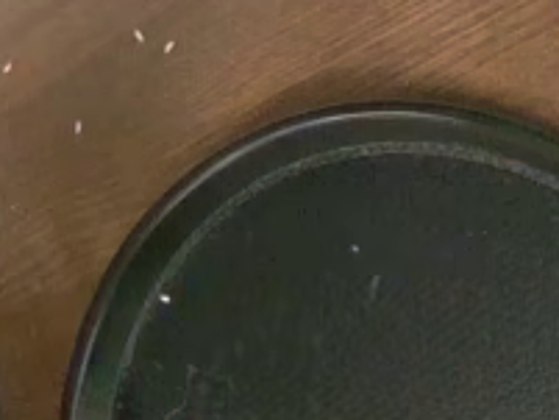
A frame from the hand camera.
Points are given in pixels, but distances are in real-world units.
Going straight from the spot at pixel column 76, row 12 to the spot at pixel column 335, row 229 covers 199mm.
Along the camera's viewing axis, the spot at pixel column 68, row 4 is 503mm out.
The estimated depth of the spot at pixel column 335, row 229 from the camera is 398mm.
Looking at the spot at pixel column 76, row 12 and the spot at pixel column 435, row 93, the camera sits closer to the spot at pixel column 435, row 93.
Seen from the camera, of the spot at pixel column 451, row 120 and the spot at pixel column 218, row 126 the further one is the spot at pixel column 218, row 126.
From the lens, the spot at pixel column 65, row 190 is about 502mm away.
